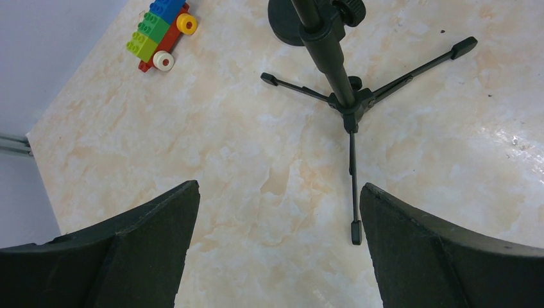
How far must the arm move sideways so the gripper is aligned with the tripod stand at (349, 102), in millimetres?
right 62 mm
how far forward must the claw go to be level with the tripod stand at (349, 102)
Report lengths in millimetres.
104 mm
